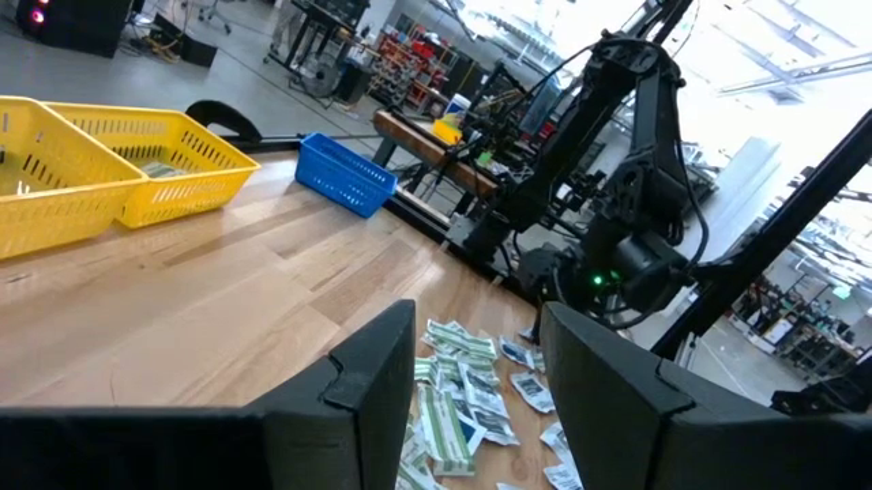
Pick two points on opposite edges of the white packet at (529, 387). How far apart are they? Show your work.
True span ≈ 5.3 cm
Edge pixels: (517, 373), (550, 411)
Span in pixels = √((550 − 517)² + (411 − 373)²) = 50 px
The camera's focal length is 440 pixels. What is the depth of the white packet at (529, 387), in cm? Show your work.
Distance from the camera = focal length × true span ÷ span in pixels = 440 × 5.3 ÷ 50 = 46.6 cm
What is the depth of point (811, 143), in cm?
335.6
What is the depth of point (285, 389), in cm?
6.3
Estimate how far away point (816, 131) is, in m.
3.499
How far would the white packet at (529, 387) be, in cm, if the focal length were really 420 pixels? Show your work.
Distance from the camera = focal length × true span ÷ span in pixels = 420 × 5.3 ÷ 50 = 44.5 cm
